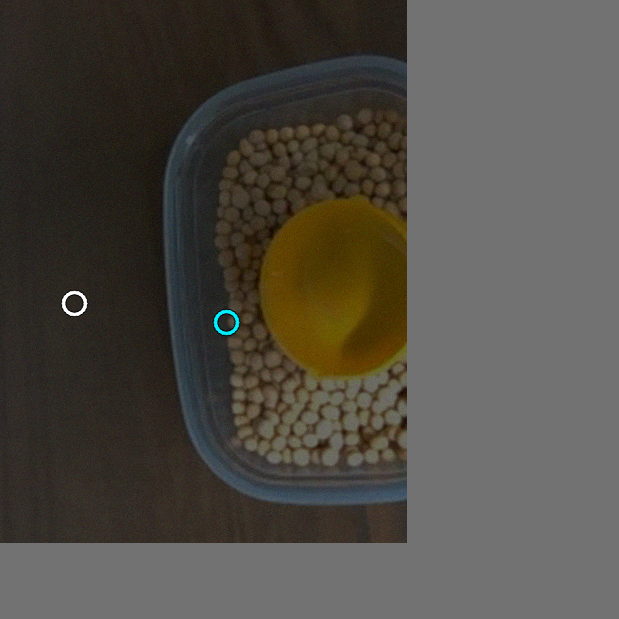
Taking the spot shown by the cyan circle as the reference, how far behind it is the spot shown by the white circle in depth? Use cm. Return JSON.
{"value_cm": 9.0}

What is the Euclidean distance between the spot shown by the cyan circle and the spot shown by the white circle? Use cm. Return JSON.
{"value_cm": 12.1}

